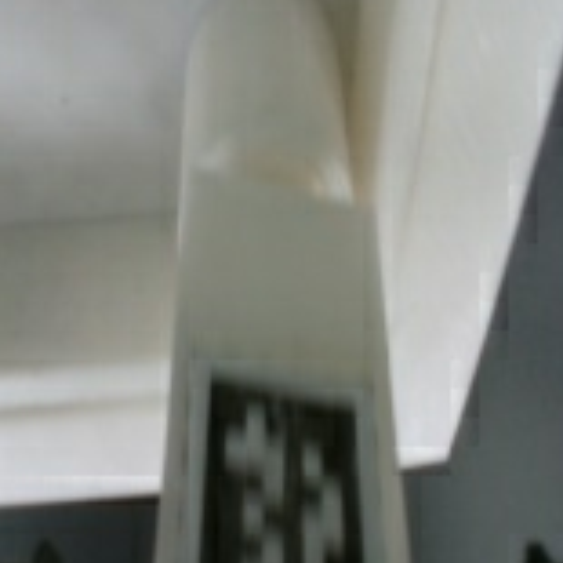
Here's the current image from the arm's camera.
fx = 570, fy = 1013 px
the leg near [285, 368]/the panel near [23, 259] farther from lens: the panel
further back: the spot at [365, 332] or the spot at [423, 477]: the spot at [423, 477]
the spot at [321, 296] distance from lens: 0.09 metres
